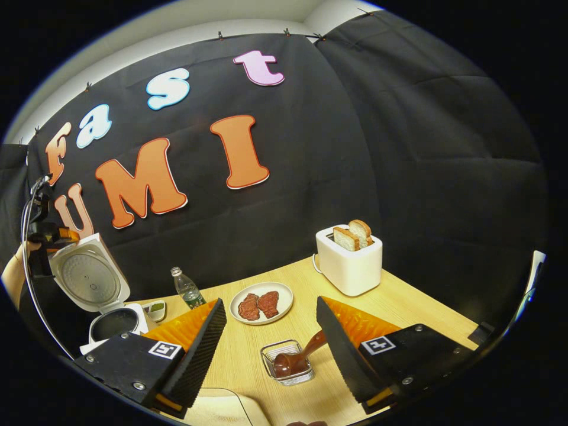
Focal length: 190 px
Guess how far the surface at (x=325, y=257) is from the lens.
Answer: approximately 57 centimeters
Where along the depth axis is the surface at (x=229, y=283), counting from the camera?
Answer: approximately 70 centimeters
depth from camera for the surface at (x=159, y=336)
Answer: approximately 7 centimeters
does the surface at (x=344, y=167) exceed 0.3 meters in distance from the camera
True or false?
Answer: true
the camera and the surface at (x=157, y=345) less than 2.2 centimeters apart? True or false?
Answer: false
